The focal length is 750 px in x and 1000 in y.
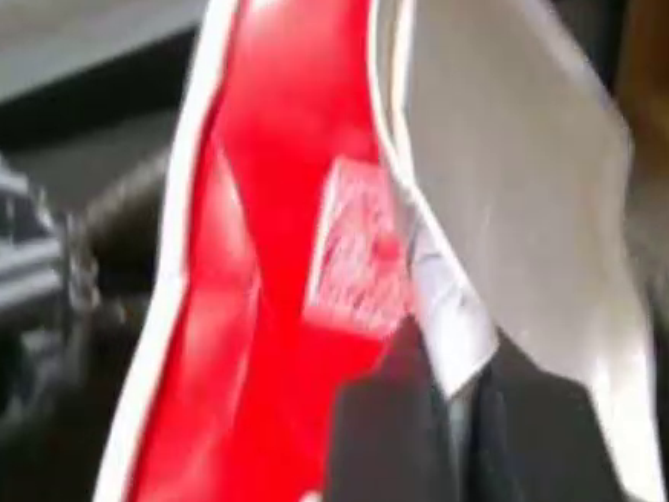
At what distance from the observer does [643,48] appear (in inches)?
44.04

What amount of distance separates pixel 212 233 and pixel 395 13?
0.170 feet

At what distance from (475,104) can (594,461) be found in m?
0.08

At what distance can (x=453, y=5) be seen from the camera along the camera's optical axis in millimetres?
166

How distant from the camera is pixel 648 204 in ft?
3.55

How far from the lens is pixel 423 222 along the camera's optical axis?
13.9 centimetres

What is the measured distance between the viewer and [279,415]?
0.15 m

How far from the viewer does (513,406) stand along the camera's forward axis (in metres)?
0.11

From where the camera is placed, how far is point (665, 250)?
39.40 inches

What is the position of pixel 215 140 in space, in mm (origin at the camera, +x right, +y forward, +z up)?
(-26, 167, 18)

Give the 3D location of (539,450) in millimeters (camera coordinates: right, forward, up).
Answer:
(29, 103, -21)

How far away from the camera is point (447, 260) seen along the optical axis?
13.5 cm

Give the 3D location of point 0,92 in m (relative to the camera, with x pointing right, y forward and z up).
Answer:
(-0.340, 0.797, 0.119)

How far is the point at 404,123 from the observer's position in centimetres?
14.9

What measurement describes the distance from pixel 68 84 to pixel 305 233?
726 millimetres

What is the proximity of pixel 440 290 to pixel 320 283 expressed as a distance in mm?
30
